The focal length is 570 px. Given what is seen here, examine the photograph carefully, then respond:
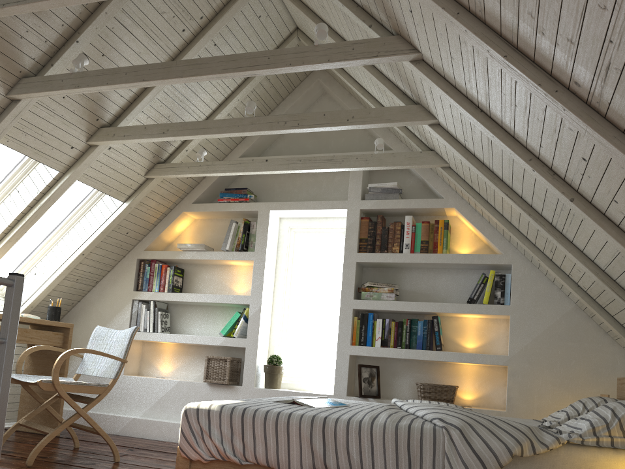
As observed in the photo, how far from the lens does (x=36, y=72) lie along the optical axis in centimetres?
306

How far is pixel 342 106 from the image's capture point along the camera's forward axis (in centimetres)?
455

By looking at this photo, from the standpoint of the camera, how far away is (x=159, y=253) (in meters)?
4.58

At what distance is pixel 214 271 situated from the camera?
15.2 feet

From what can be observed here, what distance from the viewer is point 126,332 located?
3.41m

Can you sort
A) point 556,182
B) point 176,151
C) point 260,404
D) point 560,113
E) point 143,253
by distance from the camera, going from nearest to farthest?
point 560,113 < point 556,182 < point 260,404 < point 176,151 < point 143,253

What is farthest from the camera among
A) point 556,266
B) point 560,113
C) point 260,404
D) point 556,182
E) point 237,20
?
point 237,20

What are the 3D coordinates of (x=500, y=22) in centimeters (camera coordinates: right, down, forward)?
(50, -56, 162)

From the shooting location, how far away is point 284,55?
101 inches

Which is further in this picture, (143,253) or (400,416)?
(143,253)

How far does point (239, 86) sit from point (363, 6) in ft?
5.74

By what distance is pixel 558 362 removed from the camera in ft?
11.4

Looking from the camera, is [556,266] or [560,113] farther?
[556,266]

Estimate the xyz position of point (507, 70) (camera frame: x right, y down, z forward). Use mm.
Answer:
(554, -460, 1705)

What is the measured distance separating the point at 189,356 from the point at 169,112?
1.87 metres

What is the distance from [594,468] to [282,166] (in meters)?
2.62

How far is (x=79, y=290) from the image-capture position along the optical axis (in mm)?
4609

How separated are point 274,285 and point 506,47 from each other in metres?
3.02

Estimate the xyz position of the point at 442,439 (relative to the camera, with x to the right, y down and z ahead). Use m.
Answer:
(0.43, 0.68, 1.84)

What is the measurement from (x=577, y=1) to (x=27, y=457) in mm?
3276

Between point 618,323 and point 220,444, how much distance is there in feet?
7.21

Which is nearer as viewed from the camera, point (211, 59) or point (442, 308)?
point (211, 59)

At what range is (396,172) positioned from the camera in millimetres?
4334
